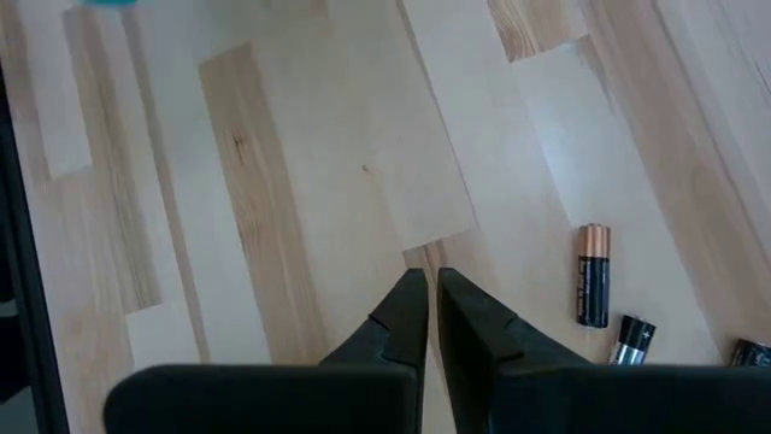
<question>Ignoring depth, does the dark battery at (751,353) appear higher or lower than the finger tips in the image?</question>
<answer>lower</answer>
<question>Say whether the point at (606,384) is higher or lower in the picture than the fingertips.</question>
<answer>lower</answer>
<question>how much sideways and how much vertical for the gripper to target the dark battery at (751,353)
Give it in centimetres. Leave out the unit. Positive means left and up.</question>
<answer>(-15.1, -6.0)</answer>
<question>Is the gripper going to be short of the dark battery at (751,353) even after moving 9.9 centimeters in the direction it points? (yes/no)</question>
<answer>no</answer>
